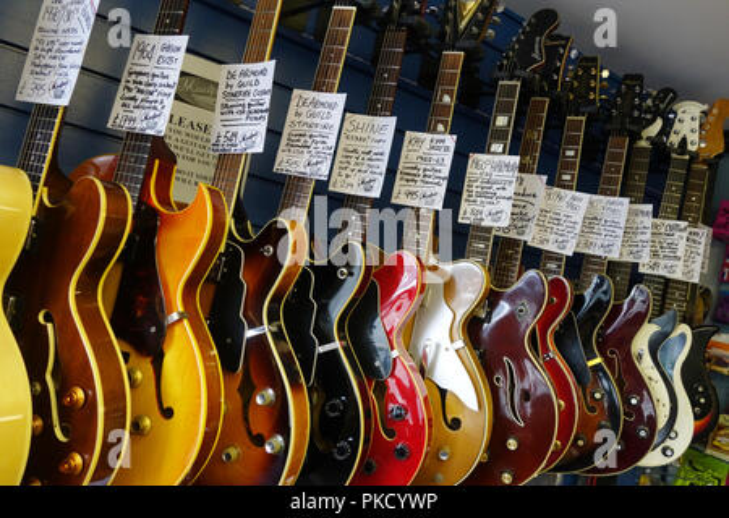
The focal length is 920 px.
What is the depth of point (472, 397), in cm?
159.8
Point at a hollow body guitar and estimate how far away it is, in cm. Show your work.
Pixel: (166, 322)
Opposite edges: (159, 138), (172, 484)
Size in pixels = √((172 − 159)² + (484 − 138)²) = 346 px
Physical size ≈ 49.1 cm
Distance from the camera = focal length × physical size / size in pixels = 920 × 49.1 / 346 = 130.6 cm
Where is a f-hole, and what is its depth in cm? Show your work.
Pixel: (54, 376)
Opposite edges: (46, 311), (60, 441)
Size in pixels = √((60 − 46)² + (441 − 311)²) = 131 px
Physical size ≈ 17.2 cm
Distance from the camera = focal length × physical size / size in pixels = 920 × 17.2 / 131 = 120.8 cm
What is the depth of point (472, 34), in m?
1.796
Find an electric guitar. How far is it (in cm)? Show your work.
Pixel: (326, 313)
Opposite edges: (329, 484), (332, 8)
Size in pixels = √((332 − 329)² + (484 − 8)²) = 476 px
Physical size ≈ 75.5 cm
Distance from the camera = focal length × physical size / size in pixels = 920 × 75.5 / 476 = 145.9 cm
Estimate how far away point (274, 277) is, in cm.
140.3
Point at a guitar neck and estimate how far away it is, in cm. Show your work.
Pixel: (378, 109)
Opposite edges: (353, 240), (396, 28)
Size in pixels = √((396 − 353)² + (240 − 28)²) = 216 px
Physical size ≈ 40.7 cm
Distance from the camera = focal length × physical size / size in pixels = 920 × 40.7 / 216 = 173.4 cm
